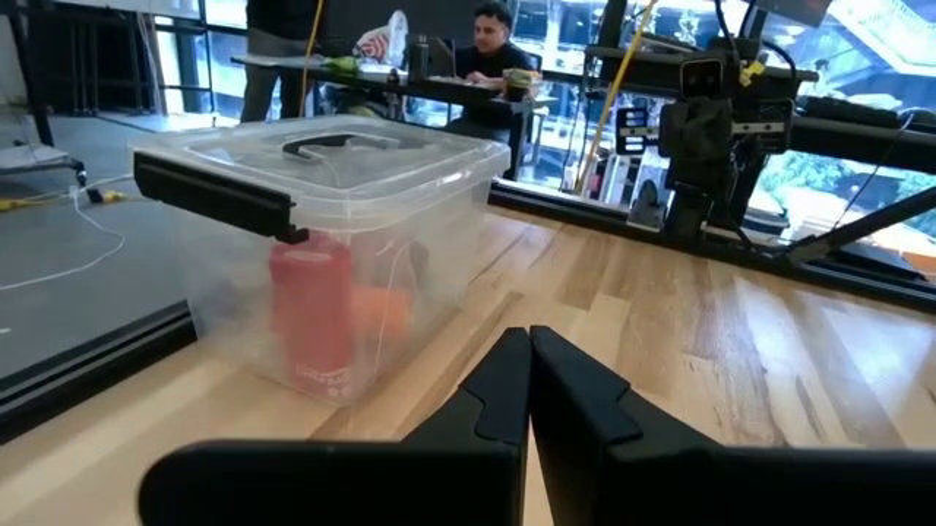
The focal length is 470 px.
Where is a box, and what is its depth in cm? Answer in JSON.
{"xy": [326, 205], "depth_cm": 23.9}
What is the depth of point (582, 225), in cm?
76.9
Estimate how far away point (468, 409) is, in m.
0.065
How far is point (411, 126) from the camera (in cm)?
46.6
